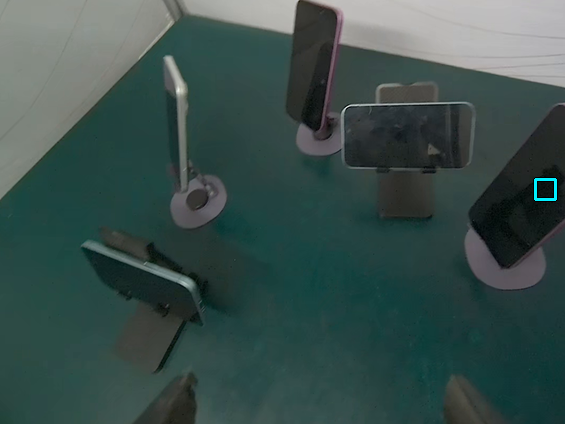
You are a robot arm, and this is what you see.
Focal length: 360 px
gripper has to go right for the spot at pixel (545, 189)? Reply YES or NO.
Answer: YES
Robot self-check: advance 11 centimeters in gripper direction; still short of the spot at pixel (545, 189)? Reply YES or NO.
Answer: YES
